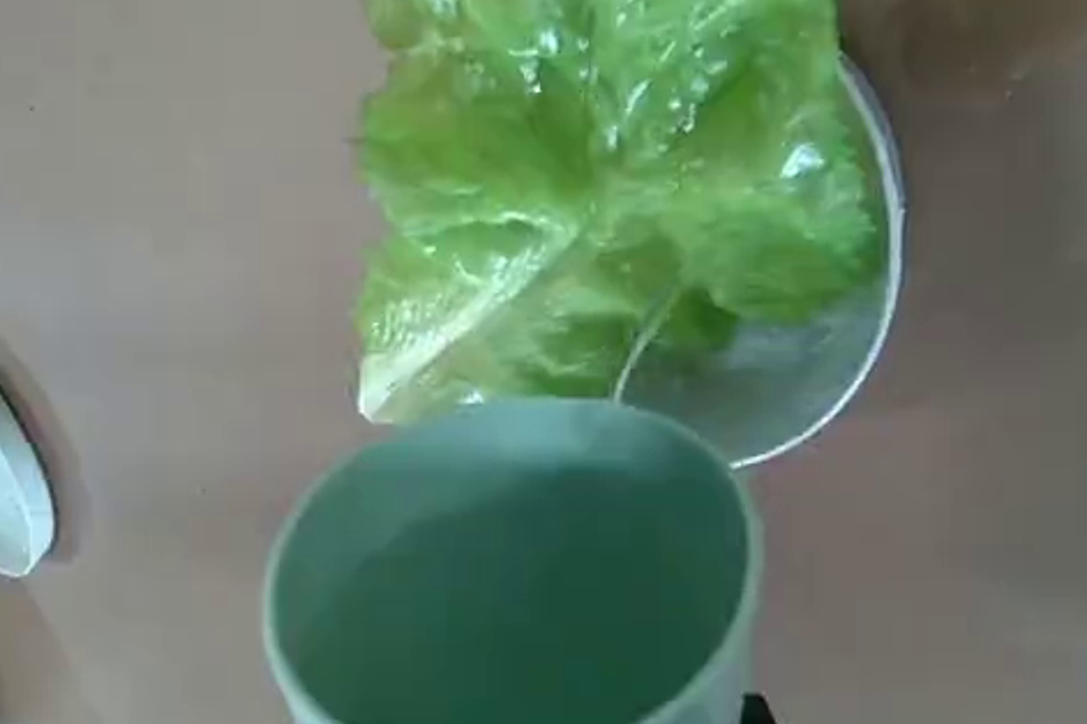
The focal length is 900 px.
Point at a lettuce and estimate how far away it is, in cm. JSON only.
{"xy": [594, 130], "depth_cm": 19.6}
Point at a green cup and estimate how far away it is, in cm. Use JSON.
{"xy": [511, 662], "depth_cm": 16.2}
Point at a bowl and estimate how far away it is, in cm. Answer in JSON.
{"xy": [801, 363], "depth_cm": 20.3}
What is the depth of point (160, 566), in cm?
52.1
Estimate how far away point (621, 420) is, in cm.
13.6
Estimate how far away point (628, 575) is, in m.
0.149
